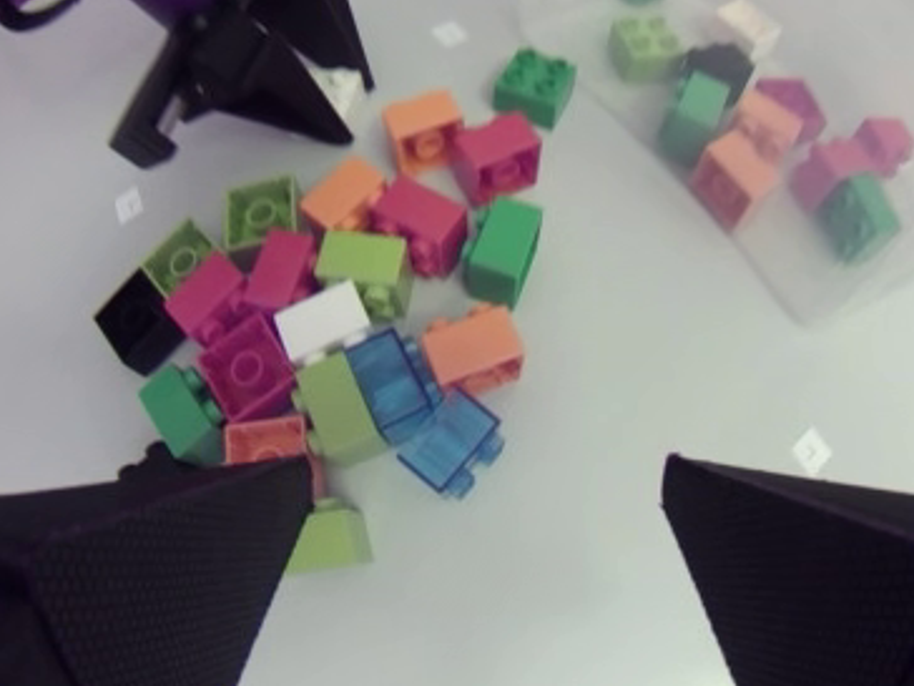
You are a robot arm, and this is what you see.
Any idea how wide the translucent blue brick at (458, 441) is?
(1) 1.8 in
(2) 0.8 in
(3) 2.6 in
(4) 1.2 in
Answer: (4)
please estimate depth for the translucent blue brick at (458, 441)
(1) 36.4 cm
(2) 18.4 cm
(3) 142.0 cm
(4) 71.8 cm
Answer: (2)
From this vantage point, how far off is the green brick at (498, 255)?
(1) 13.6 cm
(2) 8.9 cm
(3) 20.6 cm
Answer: (3)
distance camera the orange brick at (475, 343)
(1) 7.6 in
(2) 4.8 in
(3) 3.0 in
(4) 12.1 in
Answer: (1)
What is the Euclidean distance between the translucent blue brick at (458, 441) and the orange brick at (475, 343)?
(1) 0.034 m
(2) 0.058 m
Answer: (1)
